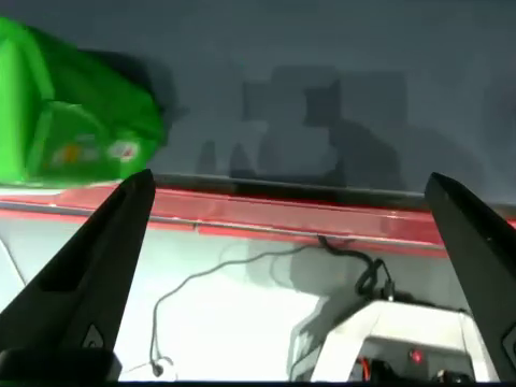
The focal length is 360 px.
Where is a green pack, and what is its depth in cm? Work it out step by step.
Location: (38, 122)
Edges: (39, 186), (45, 34)
Apparent span = sqrt((45 - 39)^2 + (186 - 34)^2) = 152 px
True span: about 6.1 cm
Depth = focal length * true span / apparent span = 360 * 6.1 / 152 = 14.4 cm
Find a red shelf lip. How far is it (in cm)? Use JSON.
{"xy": [399, 230], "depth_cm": 22.5}
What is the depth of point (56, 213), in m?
0.263
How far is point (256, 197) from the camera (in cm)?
22.6
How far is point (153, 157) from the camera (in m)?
0.229
